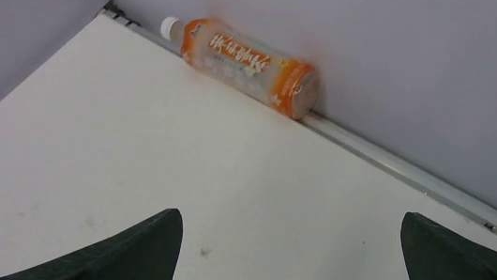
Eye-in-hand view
1. Moving the white cap at (167,23) horizontally to reach the bottle: right or left?
right
2. To reach the bottle in this image, which way should the white cap at (167,23) go vertically?
down
